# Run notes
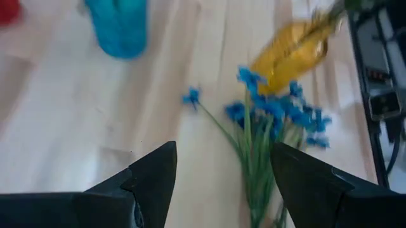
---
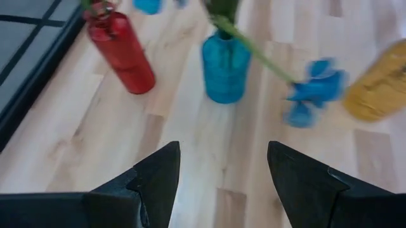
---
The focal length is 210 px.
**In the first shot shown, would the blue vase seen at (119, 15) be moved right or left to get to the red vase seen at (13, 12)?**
left

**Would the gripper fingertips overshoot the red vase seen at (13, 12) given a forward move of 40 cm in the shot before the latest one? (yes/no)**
yes

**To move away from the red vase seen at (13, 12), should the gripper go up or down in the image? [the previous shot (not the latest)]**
down

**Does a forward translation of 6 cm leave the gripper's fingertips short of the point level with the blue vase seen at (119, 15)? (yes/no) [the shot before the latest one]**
yes

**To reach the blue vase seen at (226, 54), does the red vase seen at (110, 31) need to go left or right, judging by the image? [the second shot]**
right

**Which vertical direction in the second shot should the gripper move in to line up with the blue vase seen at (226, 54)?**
up

